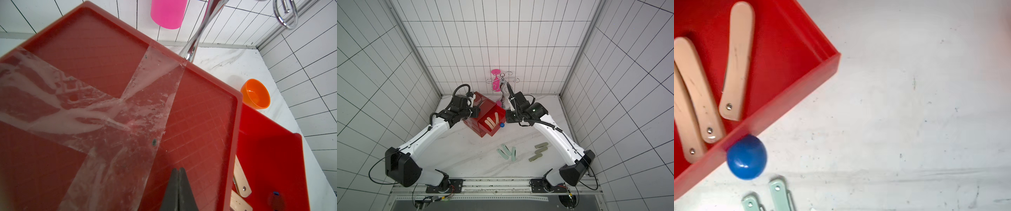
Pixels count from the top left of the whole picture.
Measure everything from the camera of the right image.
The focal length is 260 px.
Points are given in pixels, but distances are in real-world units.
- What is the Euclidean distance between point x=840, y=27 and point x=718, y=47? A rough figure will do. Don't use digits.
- two hundred two millimetres
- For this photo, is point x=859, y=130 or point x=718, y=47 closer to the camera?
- point x=718, y=47
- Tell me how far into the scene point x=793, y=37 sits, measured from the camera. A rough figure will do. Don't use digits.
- two hundred nineteen millimetres
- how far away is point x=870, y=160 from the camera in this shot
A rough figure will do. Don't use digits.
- three hundred sixty-eight millimetres
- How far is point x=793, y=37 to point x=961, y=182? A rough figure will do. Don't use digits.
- two hundred sixty-four millimetres
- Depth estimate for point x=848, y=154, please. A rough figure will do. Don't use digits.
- three hundred sixty-seven millimetres
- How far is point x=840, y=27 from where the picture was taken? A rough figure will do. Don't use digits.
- three hundred eighty millimetres
